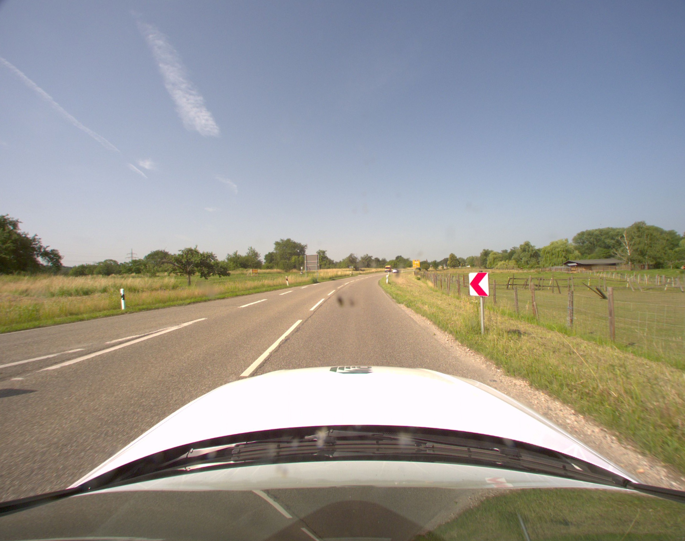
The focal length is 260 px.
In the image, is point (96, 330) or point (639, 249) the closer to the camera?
point (96, 330)

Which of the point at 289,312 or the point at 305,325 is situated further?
the point at 289,312

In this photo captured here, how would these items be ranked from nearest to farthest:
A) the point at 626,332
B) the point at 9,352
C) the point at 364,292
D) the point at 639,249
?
the point at 9,352 < the point at 626,332 < the point at 364,292 < the point at 639,249

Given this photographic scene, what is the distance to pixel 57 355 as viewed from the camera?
15.9 ft

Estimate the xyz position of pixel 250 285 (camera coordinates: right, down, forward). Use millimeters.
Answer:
(-8504, 1441, 22581)

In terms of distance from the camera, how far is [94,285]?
2191 centimetres

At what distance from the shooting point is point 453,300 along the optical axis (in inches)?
574

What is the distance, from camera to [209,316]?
29.3ft

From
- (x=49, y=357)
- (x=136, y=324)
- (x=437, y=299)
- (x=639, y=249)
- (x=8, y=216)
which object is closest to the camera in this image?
(x=49, y=357)

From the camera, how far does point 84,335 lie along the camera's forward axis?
662 cm

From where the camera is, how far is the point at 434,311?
821 centimetres

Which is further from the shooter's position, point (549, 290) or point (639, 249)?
point (639, 249)

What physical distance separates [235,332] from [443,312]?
6294 millimetres

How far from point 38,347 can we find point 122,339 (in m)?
1.60

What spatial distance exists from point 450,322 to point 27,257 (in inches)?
1826

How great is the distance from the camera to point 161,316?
9.48 m

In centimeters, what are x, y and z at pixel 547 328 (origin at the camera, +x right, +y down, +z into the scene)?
(632, 187, 811)

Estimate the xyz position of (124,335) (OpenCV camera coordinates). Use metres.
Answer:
(-5.56, 1.65, 6.41)

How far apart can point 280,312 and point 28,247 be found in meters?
41.2

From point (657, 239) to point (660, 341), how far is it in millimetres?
99979

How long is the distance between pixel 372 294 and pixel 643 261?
102887 millimetres

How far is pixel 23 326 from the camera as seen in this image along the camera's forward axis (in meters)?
8.30

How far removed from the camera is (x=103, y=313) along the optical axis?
411 inches
